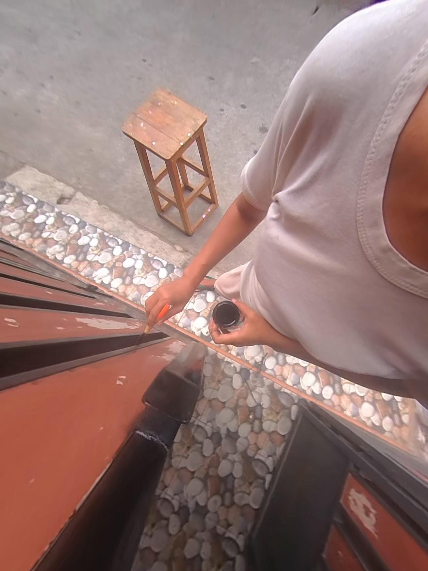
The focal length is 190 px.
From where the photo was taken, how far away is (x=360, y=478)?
2.137ft

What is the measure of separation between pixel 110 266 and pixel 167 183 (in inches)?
33.00

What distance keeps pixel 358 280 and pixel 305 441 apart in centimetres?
115.5

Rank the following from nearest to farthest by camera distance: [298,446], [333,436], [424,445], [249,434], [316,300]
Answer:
[316,300], [333,436], [298,446], [249,434], [424,445]

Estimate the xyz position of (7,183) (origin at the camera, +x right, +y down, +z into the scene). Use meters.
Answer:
(-1.703, -0.837, 1.556)

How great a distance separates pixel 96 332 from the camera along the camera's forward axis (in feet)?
1.24

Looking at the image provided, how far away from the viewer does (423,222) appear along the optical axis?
136 mm

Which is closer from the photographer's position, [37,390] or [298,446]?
[37,390]

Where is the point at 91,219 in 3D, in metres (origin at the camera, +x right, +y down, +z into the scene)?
(-1.002, -0.538, 1.548)

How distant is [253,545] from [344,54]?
1.75 metres

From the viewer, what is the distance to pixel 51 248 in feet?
4.60

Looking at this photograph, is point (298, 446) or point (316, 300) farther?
point (298, 446)

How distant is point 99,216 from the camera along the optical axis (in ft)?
5.08

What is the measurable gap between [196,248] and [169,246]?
0.708 ft

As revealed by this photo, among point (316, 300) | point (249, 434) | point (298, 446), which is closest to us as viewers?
point (316, 300)

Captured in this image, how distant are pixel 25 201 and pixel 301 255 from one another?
2.19 m

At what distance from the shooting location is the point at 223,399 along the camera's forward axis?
1.17m

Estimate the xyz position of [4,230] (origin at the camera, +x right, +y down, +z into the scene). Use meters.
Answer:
(-1.587, -0.418, 1.430)

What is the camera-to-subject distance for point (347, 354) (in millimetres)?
224

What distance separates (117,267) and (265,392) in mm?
1334

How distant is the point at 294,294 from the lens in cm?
24.6

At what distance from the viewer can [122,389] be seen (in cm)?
21.7
